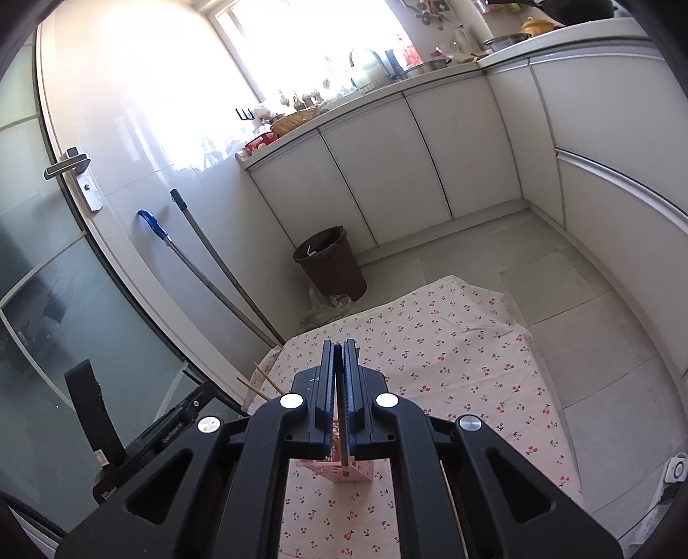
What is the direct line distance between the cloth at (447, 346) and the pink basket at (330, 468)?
29.8cm
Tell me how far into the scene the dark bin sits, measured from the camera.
109.1cm
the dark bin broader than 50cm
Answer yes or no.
No
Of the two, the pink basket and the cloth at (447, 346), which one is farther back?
The cloth
